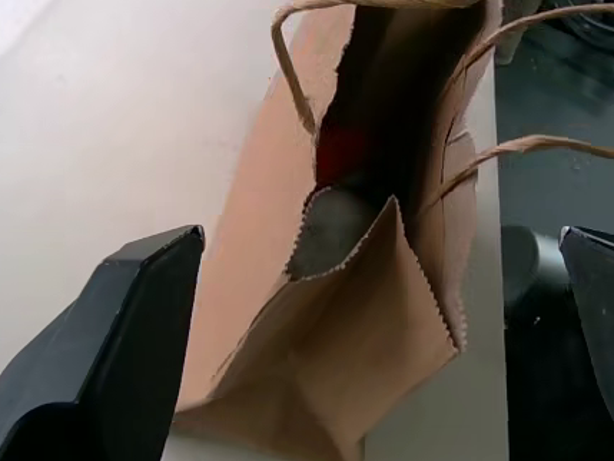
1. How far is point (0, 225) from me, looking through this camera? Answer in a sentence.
Point (0, 225) lies at roughly 11.0 inches from the camera.
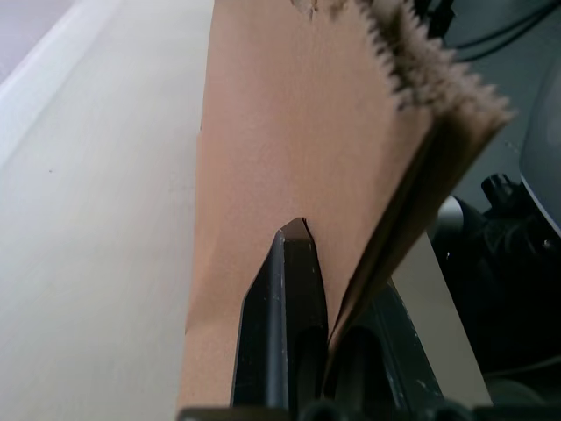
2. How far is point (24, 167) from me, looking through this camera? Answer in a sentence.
Point (24, 167) lies at roughly 10.3 inches from the camera.
